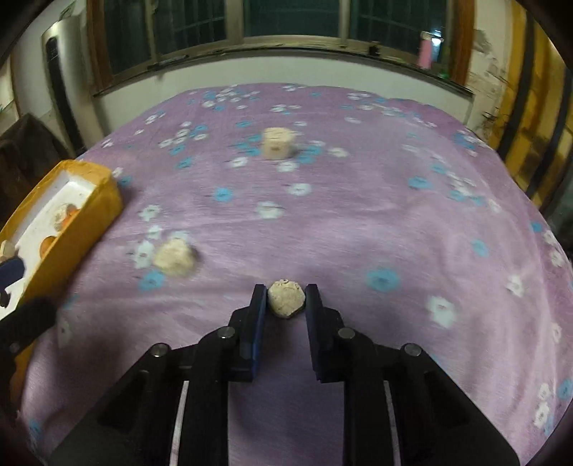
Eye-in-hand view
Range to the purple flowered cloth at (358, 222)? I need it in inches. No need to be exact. 7 in.
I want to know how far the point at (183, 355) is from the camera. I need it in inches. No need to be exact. 3 in.
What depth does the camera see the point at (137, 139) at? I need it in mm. 308 mm.
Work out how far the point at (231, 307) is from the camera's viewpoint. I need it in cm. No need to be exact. 13 cm.
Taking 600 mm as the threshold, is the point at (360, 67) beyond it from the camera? Yes.
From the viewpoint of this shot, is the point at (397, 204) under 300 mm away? Yes.
